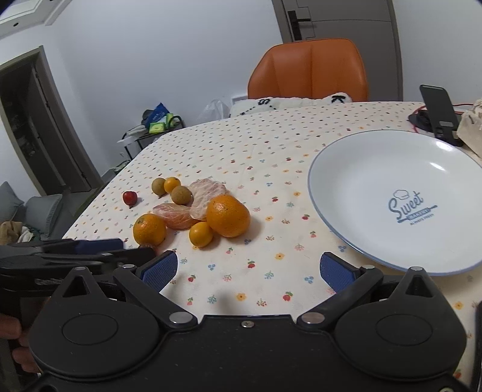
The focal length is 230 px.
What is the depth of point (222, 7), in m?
1.196
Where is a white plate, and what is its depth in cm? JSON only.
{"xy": [400, 196], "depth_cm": 19.2}
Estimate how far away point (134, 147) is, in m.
2.007
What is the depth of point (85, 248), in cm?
18.4
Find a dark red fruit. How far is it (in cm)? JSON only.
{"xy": [129, 196], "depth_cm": 31.6}
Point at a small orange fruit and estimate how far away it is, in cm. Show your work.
Location: (228, 216)
Opposite edges: (209, 202), (246, 230)
Size in the image = sqrt((246 - 209)^2 + (230 - 202)^2) = 46 px
True size: about 4.3 cm
Depth = focal length * true size / size in the image = 230 * 4.3 / 46 = 21.5 cm
